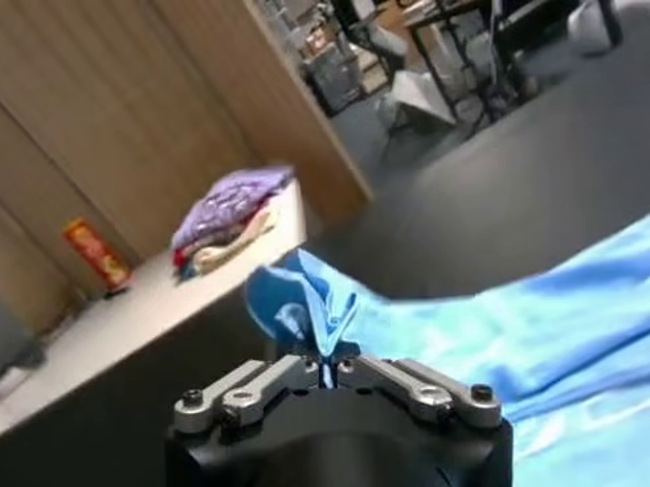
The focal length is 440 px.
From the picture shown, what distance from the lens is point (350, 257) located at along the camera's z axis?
506 mm

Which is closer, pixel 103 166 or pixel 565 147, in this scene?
pixel 565 147

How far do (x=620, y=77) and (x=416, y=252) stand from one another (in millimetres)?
303

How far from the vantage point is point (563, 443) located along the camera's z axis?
212 mm

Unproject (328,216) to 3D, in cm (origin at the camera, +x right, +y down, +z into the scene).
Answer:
(1.0, -7.4, 119.8)

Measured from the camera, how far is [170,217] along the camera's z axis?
52.46 inches

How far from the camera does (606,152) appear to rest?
39.2cm

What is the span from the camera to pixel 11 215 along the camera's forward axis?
1486mm

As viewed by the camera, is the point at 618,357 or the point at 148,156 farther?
the point at 148,156

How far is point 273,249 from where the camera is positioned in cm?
70.0

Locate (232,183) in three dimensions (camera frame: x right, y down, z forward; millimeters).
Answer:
(-189, -122, 884)

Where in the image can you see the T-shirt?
[305, 307]

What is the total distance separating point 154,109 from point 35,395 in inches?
31.87

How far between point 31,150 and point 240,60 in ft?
2.636

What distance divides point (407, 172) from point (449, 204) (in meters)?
2.364

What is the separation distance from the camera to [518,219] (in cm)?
38.5

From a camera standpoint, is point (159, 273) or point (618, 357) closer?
point (618, 357)

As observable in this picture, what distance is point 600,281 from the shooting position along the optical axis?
28.0cm
